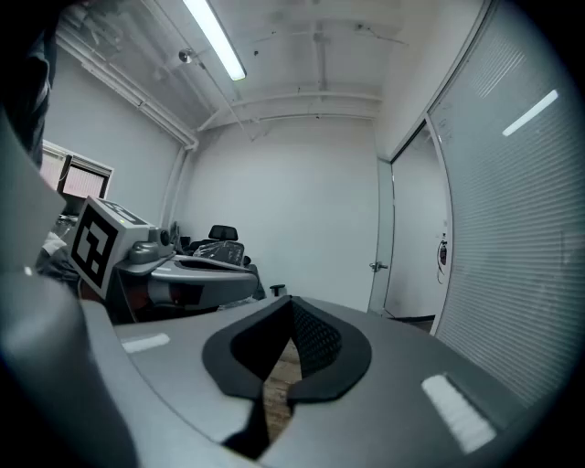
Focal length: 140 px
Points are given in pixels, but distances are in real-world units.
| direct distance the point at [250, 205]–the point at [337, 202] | 3.9 feet |
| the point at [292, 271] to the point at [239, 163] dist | 6.0 feet |
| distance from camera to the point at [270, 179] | 6.2 feet |
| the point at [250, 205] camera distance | 6.2 feet |
